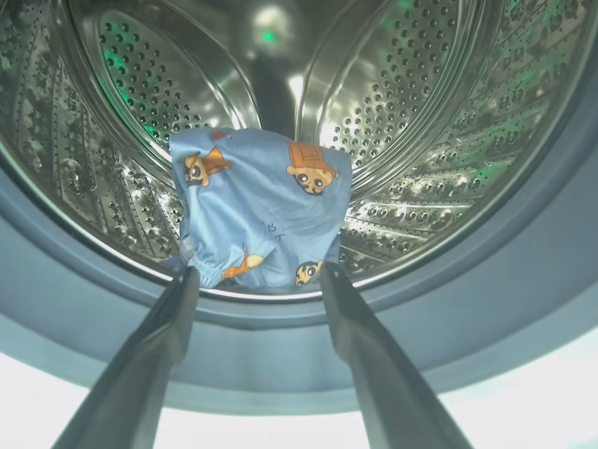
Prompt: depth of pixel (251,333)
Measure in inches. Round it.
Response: 9

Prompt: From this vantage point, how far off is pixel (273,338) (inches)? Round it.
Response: 9

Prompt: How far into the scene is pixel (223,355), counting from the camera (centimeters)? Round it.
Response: 19

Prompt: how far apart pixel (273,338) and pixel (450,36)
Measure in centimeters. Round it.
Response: 42

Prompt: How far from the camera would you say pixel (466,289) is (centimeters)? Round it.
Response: 19

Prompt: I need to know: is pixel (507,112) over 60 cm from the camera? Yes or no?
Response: No.

